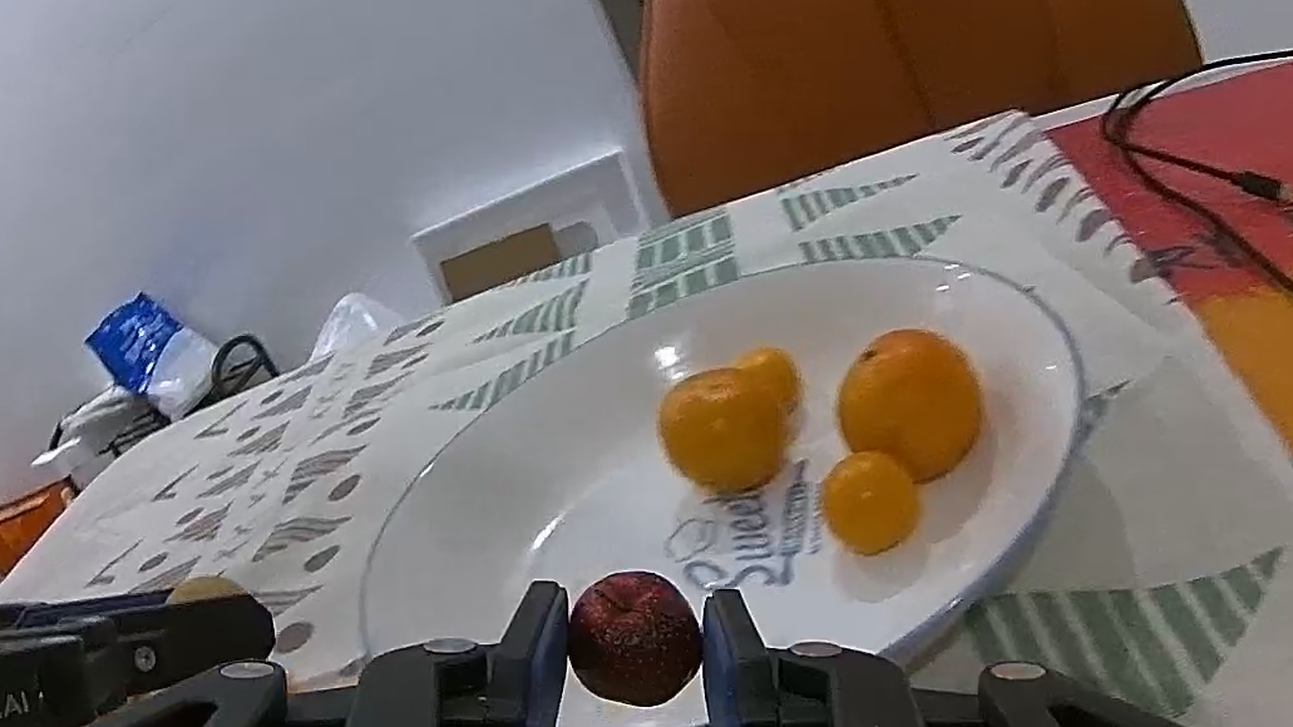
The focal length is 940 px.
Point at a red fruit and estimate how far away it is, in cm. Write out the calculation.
Position in the image: (631, 638)
Endpoints: (629, 704), (640, 572)
Apparent size = √((640 - 629)² + (704 - 572)²) = 132 px
Actual size ≈ 1.9 cm
Distance from the camera = focal length × actual size / apparent size = 940 × 1.9 / 132 = 13.5 cm
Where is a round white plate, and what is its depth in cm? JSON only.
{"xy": [562, 485], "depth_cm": 31.2}
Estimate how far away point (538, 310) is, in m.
0.509
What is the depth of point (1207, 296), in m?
0.279
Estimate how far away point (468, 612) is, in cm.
26.2
